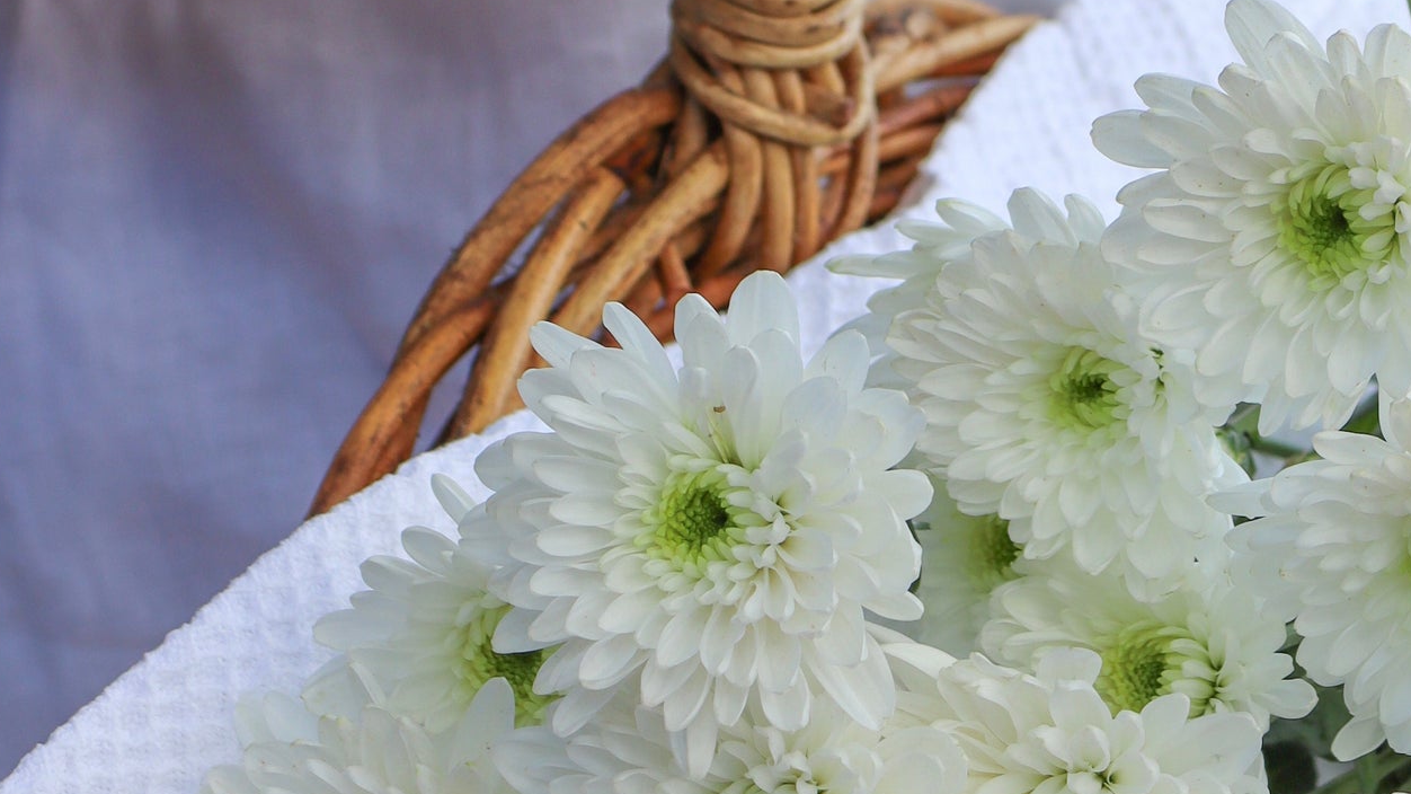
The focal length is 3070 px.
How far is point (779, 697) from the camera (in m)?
0.374
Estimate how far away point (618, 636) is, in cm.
37.7
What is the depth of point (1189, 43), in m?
0.586
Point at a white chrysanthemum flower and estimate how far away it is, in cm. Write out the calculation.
Pixel: (709, 519)
Opposite edges: (541, 328), (887, 714)
Span in pixels = sqrt((887 - 541)**2 + (714 - 328)**2) = 518 px
True span ~ 6.4 cm
Distance from the camera = focal length * true span / span in pixels = 3070 * 6.4 / 518 = 37.9 cm
